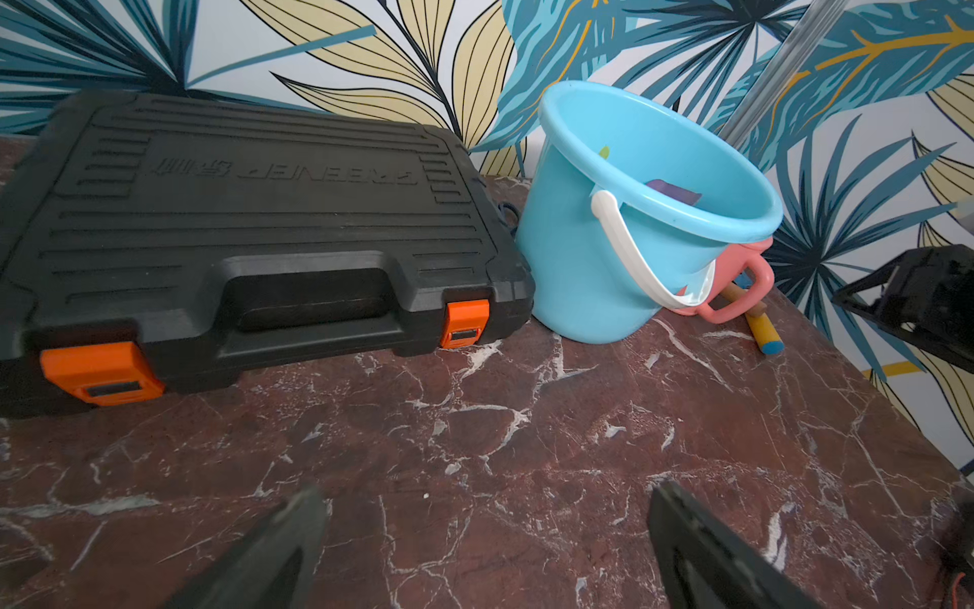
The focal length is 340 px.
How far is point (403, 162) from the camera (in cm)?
36.2
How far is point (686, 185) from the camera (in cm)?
37.1
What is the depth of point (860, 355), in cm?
54.6
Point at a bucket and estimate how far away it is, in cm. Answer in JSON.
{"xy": [617, 246], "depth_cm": 23.8}
